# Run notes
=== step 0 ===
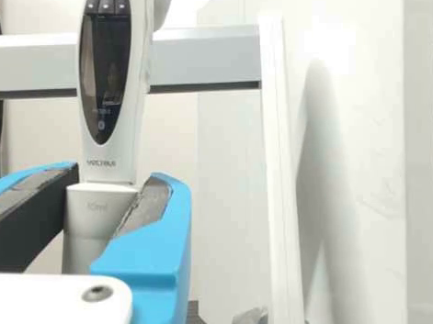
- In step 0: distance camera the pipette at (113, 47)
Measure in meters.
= 0.121
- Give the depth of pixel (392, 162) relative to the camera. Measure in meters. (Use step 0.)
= 0.267
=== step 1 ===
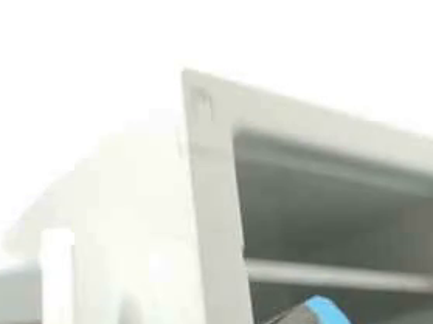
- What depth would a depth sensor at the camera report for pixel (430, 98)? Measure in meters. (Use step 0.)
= 0.268
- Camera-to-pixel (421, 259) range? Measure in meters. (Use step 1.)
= 0.570
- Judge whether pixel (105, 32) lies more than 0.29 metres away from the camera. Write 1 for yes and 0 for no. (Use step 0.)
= 0
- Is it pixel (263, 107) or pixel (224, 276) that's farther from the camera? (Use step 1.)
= pixel (263, 107)
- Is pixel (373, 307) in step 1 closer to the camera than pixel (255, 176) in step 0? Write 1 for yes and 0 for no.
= 0
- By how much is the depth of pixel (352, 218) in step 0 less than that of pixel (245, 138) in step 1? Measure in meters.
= 0.115
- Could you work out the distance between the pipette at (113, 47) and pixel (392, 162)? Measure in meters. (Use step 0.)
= 0.211
